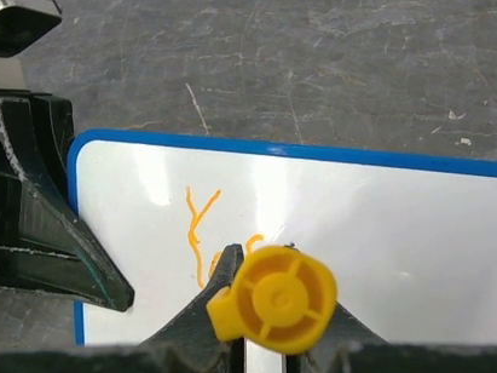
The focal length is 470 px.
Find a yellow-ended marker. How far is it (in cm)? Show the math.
Pixel: (278, 304)
Opposite edges: (262, 345), (283, 247)
Size in pixels = sqrt((283 - 262)**2 + (345 - 247)**2) = 100 px
Real size ~ 1.6 cm
Depth = focal length * real size / size in pixels = 470 * 1.6 / 100 = 7.5 cm
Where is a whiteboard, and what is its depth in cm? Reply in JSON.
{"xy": [463, 251], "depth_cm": 18.7}
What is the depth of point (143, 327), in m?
0.256
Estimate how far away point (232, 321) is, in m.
0.077
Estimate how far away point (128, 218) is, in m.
0.246
